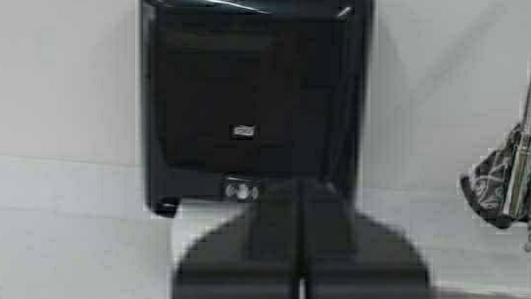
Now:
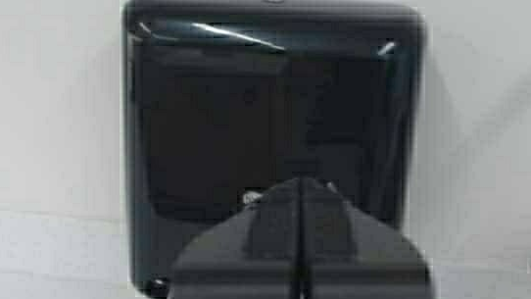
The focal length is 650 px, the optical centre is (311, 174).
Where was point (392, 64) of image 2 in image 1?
[348, 24]
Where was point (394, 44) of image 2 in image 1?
[351, 7]
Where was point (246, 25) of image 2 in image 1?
out of view
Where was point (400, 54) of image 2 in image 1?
[354, 15]
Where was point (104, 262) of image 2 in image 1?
[121, 200]
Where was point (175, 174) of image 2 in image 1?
[184, 113]
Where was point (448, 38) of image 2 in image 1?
[396, 8]
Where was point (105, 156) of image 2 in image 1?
[122, 110]
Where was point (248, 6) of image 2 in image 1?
out of view
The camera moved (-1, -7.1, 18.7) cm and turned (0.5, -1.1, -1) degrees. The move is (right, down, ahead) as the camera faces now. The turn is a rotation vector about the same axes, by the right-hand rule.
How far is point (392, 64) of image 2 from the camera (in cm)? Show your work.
Match in image 1: (348, 24)
Lens distortion: small
With the camera's turn undone = (348, 24) rotated by (-0.5, 1.1, 1) degrees = (363, 31)
Disparity in y = 31 - 64 = -33 px
Pixels from centre = 31 - 174 = -143 px
Depth = (focal length × move down - pixels from centre × move ahead) / disparity = (650 × (-7.1) - (-143) × 18.7) / (-33) = (-4615 - (-2674.1)) / (-33) = -1940.9 / (-33) = 58.8 cm
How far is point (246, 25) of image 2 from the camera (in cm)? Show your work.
Match in image 1: out of view, so can't triangulate
Estimated depth ≈ 58.2 cm
